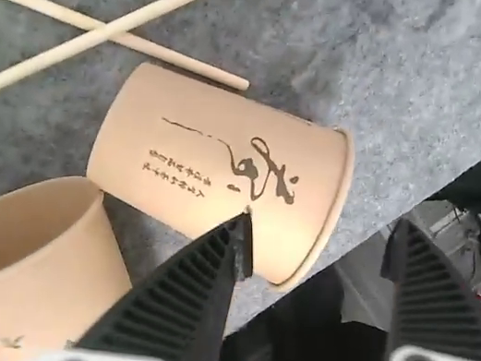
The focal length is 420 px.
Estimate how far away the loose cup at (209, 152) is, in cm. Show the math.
Physical size: about 9.0 cm
Opposite edges: (114, 99), (335, 223)
Size in pixels = sqrt((335 - 114)^2 + (223 - 99)^2) = 253 px
Depth = focal length * physical size / size in pixels = 420 * 9.0 / 253 = 14.9 cm
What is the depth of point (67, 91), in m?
0.183
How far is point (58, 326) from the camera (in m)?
0.147
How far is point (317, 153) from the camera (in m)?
0.151
